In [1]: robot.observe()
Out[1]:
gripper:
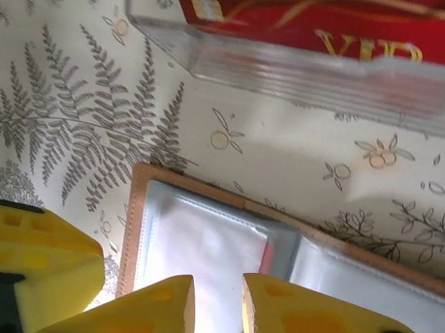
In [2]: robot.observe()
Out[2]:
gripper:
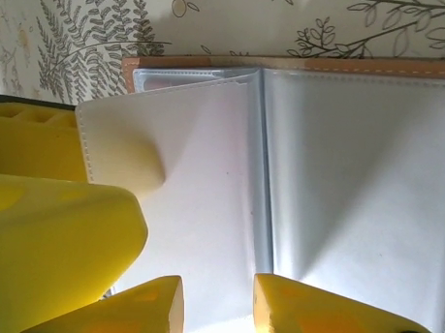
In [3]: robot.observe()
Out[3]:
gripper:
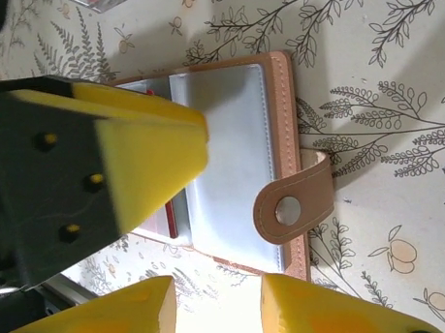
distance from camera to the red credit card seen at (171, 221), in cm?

21.6

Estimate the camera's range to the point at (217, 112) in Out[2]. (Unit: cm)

12.0

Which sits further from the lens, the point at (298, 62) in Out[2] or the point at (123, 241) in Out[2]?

point at (298, 62) in Out[2]

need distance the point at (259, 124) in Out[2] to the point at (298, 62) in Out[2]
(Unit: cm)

2.4

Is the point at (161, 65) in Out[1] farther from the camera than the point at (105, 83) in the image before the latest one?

No.

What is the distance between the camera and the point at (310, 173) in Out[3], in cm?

13.2

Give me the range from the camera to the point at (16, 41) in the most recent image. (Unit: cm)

33.4

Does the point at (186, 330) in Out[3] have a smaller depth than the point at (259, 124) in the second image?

No.

